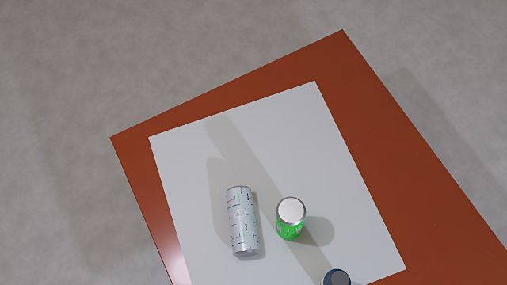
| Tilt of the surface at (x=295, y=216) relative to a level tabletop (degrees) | 1 |
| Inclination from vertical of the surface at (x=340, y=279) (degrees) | 90 |
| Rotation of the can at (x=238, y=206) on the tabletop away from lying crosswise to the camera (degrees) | 82 |
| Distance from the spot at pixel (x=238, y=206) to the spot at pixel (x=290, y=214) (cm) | 13.4 |
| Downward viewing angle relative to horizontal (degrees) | 66 |
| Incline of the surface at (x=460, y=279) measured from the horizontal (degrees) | 0 |
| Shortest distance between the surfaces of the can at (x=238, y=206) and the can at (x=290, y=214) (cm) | 3.8 |
